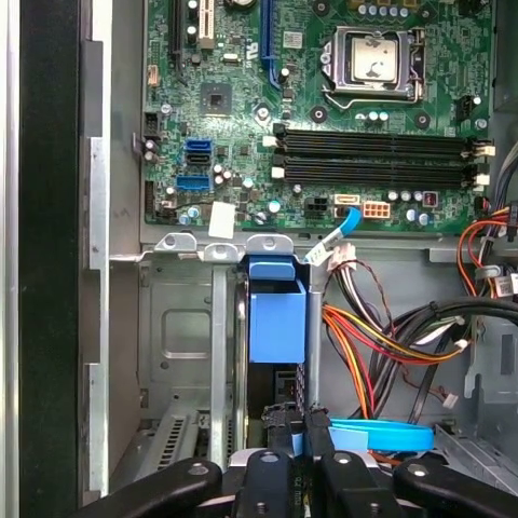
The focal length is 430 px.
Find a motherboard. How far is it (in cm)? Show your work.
Location: (295, 112)
Edge pixels: (144, 116), (488, 116)
Span in the image = 488 - 144 = 344 px
Real span ≈ 24.7 cm
Depth = focal length × real span / span in the image = 430 × 24.7 / 344 = 30.9 cm
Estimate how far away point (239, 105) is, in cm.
29.7
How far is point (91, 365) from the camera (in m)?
0.14
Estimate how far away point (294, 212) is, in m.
0.30
